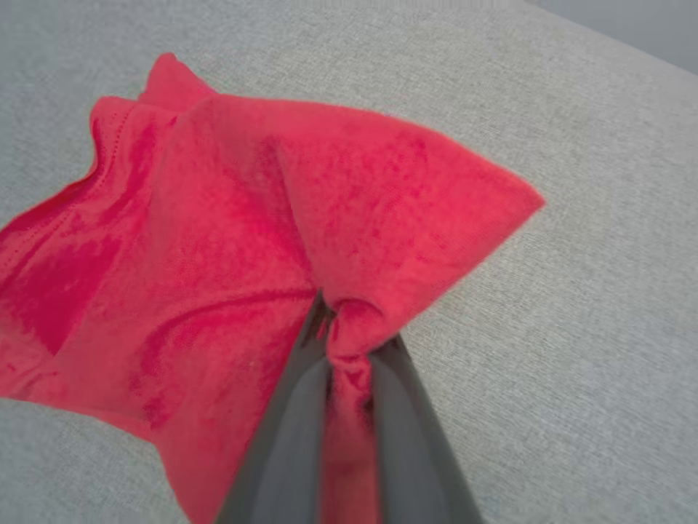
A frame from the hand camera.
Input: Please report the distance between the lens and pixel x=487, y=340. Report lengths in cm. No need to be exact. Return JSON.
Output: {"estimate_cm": 18}
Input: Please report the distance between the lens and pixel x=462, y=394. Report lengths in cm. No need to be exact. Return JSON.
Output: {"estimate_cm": 18}
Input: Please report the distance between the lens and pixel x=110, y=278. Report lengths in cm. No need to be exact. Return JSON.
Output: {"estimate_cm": 16}
